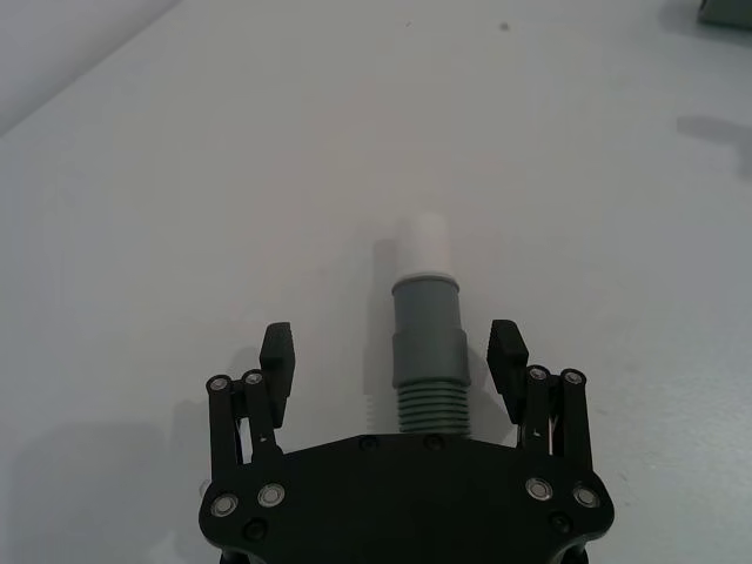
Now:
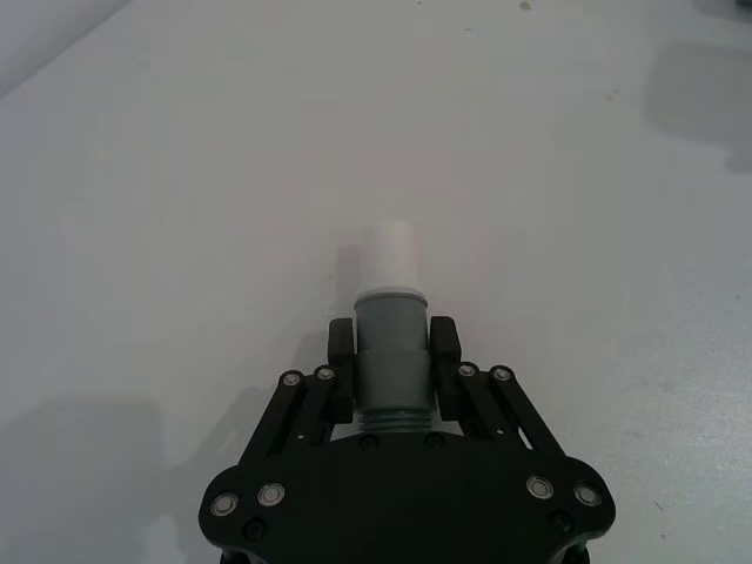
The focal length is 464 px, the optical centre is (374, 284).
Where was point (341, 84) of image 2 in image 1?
[327, 116]
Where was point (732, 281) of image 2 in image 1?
[669, 283]
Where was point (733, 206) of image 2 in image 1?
[671, 217]
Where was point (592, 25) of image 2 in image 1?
[549, 62]
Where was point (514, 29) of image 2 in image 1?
[479, 68]
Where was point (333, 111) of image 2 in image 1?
[320, 140]
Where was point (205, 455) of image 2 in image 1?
[202, 439]
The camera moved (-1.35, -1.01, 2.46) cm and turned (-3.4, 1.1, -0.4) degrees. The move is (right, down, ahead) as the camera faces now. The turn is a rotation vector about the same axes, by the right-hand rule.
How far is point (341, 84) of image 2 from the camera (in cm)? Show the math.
Same point in image 1: (327, 116)
Lens distortion: small
With the camera's turn undone = (327, 116) rotated by (3.4, -1.1, 0.4) degrees = (318, 83)
Shift in x = 318 − 341 = -23 px
Pixels from centre = 318 − 374 = -56 px
Depth = (focal length × move right − pixels from centre × move ahead) / shift = (464 × (-1.35) − (-56) × 2.46) / (-23) = (-626.4 − (-137.76)) / (-23) = -488.64 / (-23) = 21.2 cm
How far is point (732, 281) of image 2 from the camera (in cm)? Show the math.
Same point in image 1: (669, 283)
Lens distortion: small
With the camera's turn undone = (669, 283) rotated by (3.4, -1.1, 0.4) degrees = (657, 258)
Shift in x = 657 − 732 = -75 px
Pixels from centre = 657 − 374 = 283 px
Depth = (focal length × move right − pixels from centre × move ahead) / shift = (464 × (-1.35) − 283 × 2.46) / (-75) = (-626.4 − 696.18) / (-75) = -1322.58 / (-75) = 17.6 cm
